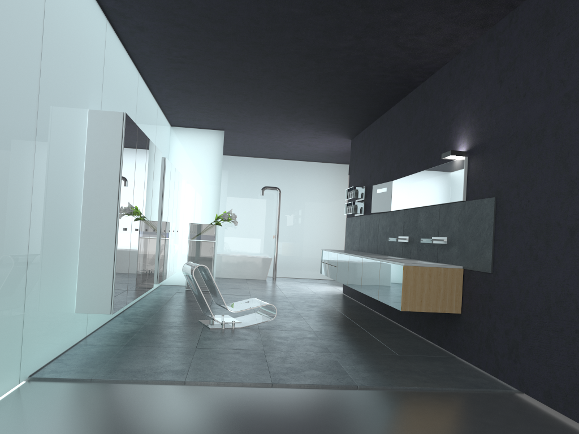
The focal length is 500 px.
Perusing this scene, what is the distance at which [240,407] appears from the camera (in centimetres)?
387

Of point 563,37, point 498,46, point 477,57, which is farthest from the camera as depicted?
point 477,57

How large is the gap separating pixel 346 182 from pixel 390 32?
410 inches

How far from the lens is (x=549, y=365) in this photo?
4.25m

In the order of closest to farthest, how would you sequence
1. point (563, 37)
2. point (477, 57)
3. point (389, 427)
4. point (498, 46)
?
1. point (389, 427)
2. point (563, 37)
3. point (498, 46)
4. point (477, 57)

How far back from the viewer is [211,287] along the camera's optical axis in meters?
7.11

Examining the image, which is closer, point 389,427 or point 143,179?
point 389,427

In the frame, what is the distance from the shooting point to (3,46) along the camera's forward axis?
3455mm

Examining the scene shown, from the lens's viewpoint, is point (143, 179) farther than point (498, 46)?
Yes

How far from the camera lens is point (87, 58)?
5.31m

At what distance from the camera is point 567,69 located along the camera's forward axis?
4246 mm

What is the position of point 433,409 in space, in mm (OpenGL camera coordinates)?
(1171, -1477, -4064)

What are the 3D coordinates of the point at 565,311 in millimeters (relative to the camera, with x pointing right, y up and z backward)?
(2256, -679, -4094)

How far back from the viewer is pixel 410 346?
642 centimetres

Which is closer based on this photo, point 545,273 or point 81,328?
point 545,273

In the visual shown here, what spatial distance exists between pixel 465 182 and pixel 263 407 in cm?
367

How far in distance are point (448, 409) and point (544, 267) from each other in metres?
1.51

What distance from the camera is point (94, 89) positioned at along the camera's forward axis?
5640 millimetres

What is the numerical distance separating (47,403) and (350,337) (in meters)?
4.05

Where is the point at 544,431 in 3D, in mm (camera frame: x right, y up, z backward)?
(1897, -1513, -3724)

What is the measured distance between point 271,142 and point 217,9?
7.70 meters

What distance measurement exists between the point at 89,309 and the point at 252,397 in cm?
234

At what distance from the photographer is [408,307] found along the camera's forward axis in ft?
19.2
